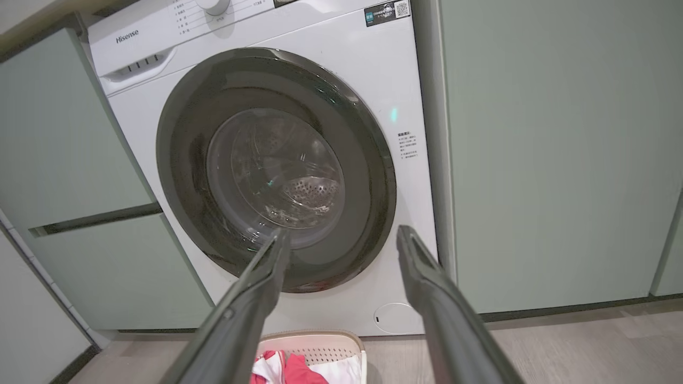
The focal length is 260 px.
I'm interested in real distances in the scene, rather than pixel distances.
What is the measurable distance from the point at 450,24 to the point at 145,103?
0.57 metres

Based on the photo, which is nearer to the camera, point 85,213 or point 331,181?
point 331,181

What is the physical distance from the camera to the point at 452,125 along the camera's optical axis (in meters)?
0.44

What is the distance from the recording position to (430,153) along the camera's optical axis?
0.48 metres

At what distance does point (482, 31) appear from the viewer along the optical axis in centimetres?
38.4

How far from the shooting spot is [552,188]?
1.520 ft

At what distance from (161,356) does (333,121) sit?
0.96 metres

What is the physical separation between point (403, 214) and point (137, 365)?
1.00m

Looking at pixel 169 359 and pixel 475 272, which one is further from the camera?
pixel 169 359

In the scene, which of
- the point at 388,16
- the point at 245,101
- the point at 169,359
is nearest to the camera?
the point at 388,16

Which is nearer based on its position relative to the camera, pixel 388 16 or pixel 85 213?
pixel 388 16

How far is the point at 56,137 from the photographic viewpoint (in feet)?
1.85

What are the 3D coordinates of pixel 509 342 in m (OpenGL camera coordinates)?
(0.408, -0.359, -0.606)

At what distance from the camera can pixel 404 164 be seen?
475 millimetres

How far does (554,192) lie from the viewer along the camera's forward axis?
0.47m

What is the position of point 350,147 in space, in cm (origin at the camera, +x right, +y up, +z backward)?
(1.9, 7.8, -44.6)

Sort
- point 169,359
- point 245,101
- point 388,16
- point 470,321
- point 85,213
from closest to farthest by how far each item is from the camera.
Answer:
1. point 470,321
2. point 388,16
3. point 245,101
4. point 85,213
5. point 169,359

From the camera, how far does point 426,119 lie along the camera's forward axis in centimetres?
45.7

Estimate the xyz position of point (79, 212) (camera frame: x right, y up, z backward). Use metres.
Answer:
(-0.679, -0.050, -0.651)

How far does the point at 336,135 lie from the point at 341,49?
137 millimetres

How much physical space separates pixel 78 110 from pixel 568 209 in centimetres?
100.9

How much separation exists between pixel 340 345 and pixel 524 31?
0.68 meters

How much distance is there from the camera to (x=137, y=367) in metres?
0.81
